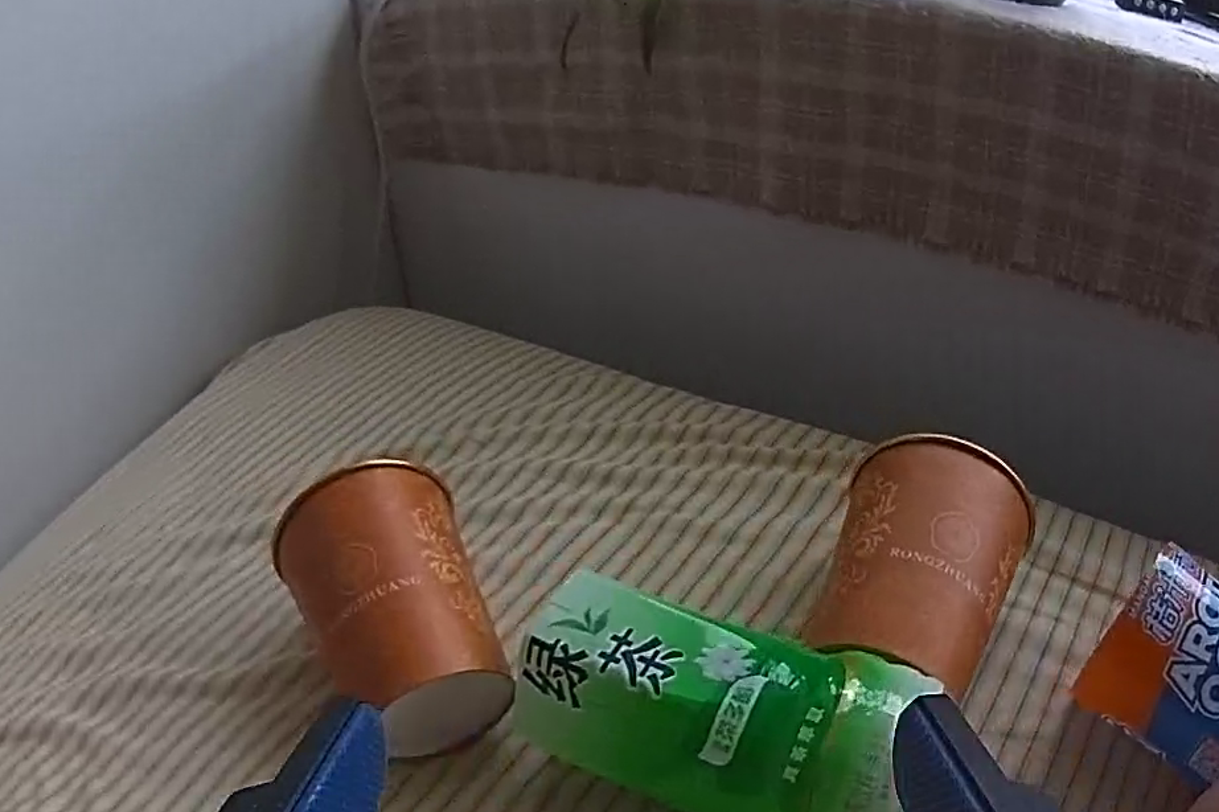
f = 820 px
Q: Would moving the gripper leftward in the image take it from the orange paper cup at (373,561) toward the green bottle at (762,734)? Return JSON.
A: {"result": "no"}
Q: A curtain drawn across the picture starting from the right side would cover which first, the orange-and-blue packet at (1187,669) or the green bottle at (762,734)? Return JSON.
A: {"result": "the orange-and-blue packet"}
Q: Of the orange-and-blue packet at (1187,669) and the orange paper cup, how many sit further right in the photo than the orange paper cup: one or none? Return JSON.
A: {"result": "one"}
Q: Which is nearer to bumping into the bottom border of the picture: the orange paper cup or the green bottle at (762,734)? Return JSON.
A: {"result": "the green bottle"}
